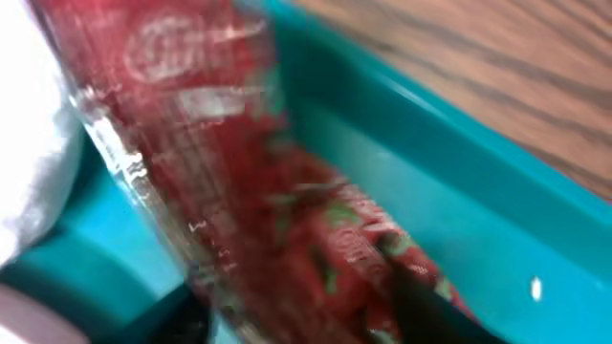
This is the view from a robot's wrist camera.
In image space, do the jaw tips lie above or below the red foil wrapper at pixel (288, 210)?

The jaw tips appear below the red foil wrapper at pixel (288, 210) in the image.

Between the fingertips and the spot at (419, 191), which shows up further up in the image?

The spot at (419, 191) is further up in the image.

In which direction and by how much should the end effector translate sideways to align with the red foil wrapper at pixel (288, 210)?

For the red foil wrapper at pixel (288, 210): 0.4 centimeters to the left.

